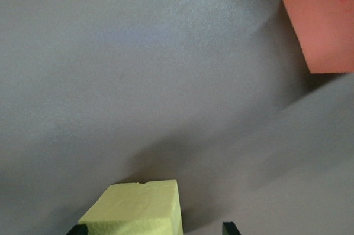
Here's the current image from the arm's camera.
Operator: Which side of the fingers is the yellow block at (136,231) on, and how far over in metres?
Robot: 0.009 m to the left
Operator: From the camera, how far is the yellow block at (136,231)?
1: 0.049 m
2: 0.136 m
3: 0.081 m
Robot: 2
